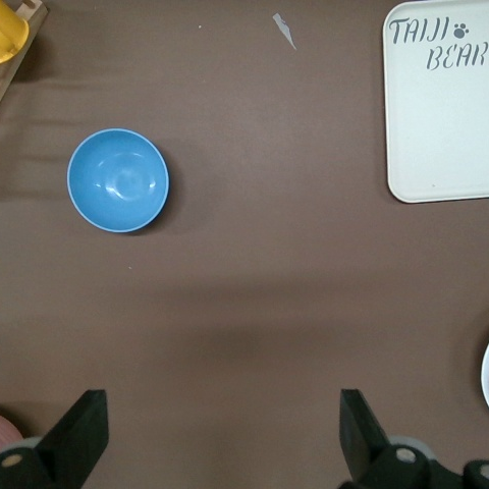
Please report the distance between the lens and the blue bowl. Tell me briefly.
The blue bowl sits about 558 mm away.
I'm about to grab the blue bowl. How wide is it? Tell me briefly.
I'd say 132 mm.
What's the camera depth reading for the tray at (478, 89)? Tell me briefly.
Around 539 mm.
Find the distance between the tray at (478, 89) and the blue bowl at (118, 178). Tell me briefly.
It's about 516 mm.
